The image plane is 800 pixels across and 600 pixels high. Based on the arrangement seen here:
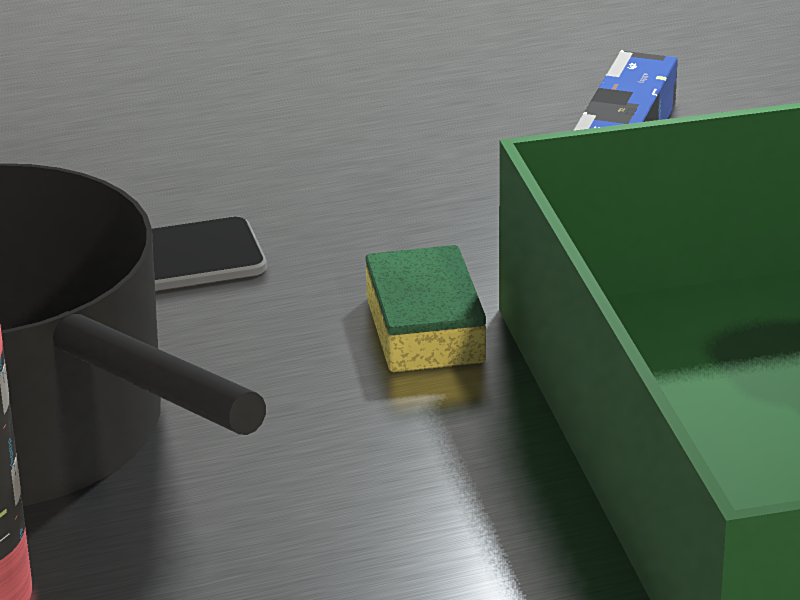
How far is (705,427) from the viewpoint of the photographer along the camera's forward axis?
136.1 centimetres

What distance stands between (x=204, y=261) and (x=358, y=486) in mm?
263

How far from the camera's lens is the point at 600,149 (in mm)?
1434

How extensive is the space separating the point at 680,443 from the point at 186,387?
24.4cm

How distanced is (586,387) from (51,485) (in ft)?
0.991

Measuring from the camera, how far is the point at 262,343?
145.4 centimetres

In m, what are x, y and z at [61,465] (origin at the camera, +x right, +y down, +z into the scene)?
(-0.188, 0.092, 1.309)

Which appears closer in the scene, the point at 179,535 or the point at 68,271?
the point at 179,535

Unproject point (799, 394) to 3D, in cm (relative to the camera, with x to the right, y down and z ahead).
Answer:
(23.5, 5.6, 138.9)

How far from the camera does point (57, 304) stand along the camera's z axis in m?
1.457

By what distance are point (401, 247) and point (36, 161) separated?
290 mm

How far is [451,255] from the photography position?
147.8 centimetres

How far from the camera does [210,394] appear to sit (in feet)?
3.777

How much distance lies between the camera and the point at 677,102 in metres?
1.732

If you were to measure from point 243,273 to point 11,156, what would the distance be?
25.0cm

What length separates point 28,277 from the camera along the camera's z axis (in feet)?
4.763

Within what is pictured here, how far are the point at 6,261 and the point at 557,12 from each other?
1.966ft

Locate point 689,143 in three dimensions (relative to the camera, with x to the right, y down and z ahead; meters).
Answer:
(0.178, -0.096, 1.446)

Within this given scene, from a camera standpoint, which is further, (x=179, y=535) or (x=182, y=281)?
(x=182, y=281)

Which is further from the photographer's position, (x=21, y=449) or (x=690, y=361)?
(x=690, y=361)

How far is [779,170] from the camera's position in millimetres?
1471
